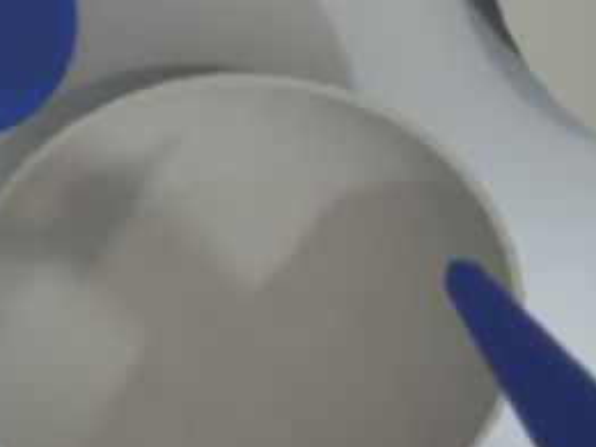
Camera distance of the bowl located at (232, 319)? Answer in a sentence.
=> From the viewpoint of this photo, the bowl located at (232, 319) is 29 cm away.
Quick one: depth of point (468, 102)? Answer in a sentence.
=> The z-distance from the camera to point (468, 102) is 27 cm.
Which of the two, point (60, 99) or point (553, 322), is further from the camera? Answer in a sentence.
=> Depth comparison of point (60, 99) and point (553, 322): the farther is point (553, 322).
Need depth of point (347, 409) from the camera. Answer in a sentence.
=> Seen from the camera, point (347, 409) lies at a depth of 29 cm.
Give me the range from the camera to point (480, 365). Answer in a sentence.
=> In this image, the depth of point (480, 365) is roughly 25 cm.
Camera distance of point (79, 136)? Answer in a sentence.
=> Measured from the camera, point (79, 136) is 20 cm away.
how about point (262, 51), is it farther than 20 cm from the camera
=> yes
